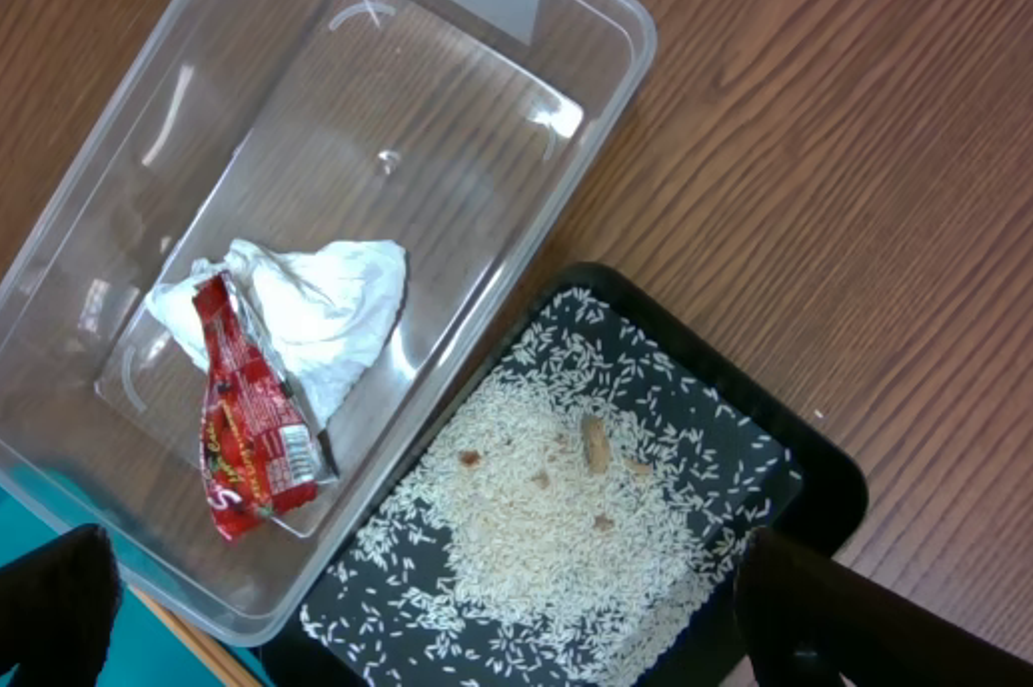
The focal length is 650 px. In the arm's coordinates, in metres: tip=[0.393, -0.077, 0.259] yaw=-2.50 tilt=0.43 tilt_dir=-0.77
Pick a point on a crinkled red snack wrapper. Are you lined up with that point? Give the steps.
Crinkled red snack wrapper: pixel (262, 460)
Spot straight below the gripper: (460, 386)
Gap right in the image: about -0.104 m
Gap up in the image: about -0.039 m
Image right, in the arm's axes = (cos(yaw), sin(yaw)) = (cos(-2.50), sin(-2.50)) = (-0.801, -0.598)
Image up, in the arm's axes = (-sin(yaw), cos(yaw)) = (0.598, -0.801)
Move = gap right * image right + gap up * image up = -0.104 * (-0.801, -0.598) + (-0.039) * (0.598, -0.801) = (0.060, 0.093) m
Goal = tip + move = (0.393, -0.077) + (0.060, 0.093) = (0.453, 0.016) m
Length of the move = sqrt(0.060^2 + 0.093^2) = 0.111 m
Lined up (within 0.02 m)? 0.111 >= 0.02, so no
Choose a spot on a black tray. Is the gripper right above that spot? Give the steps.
Black tray: pixel (822, 498)
Spot straight below the gripper: (460, 386)
Gap right in the image: about 0.185 m
Gap up in the image: about -0.053 m
Image right, in the arm's axes = (cos(yaw), sin(yaw)) = (cos(-2.50), sin(-2.50)) = (-0.801, -0.598)
Image up, in the arm's axes = (-sin(yaw), cos(yaw)) = (0.598, -0.801)
Move = gap right * image right + gap up * image up = 0.185 * (-0.801, -0.598) + (-0.053) * (0.598, -0.801) = (-0.180, -0.068) m
Goal = tip + move = (0.393, -0.077) + (-0.180, -0.068) = (0.213, -0.145) m
Length of the move = sqrt((-0.180)^2 + (-0.068)^2) = 0.192 m
Lined up (within 0.02 m)? 0.192 >= 0.02, so no
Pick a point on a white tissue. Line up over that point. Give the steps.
White tissue: pixel (324, 294)
Spot straight below the gripper: (460, 386)
Gap right in the image: about -0.072 m
Gap up in the image: about 0.050 m
Image right, in the arm's axes = (cos(yaw), sin(yaw)) = (cos(-2.50), sin(-2.50)) = (-0.801, -0.598)
Image up, in the arm's axes = (-sin(yaw), cos(yaw)) = (0.598, -0.801)
Move = gap right * image right + gap up * image up = -0.072 * (-0.801, -0.598) + 0.050 * (0.598, -0.801) = (0.088, 0.003) m
Goal = tip + move = (0.393, -0.077) + (0.088, 0.003) = (0.481, -0.074) m
Length of the move = sqrt(0.088^2 + 0.003^2) = 0.088 m
Already lined up (within 0.02 m)? 0.088 >= 0.02, so no
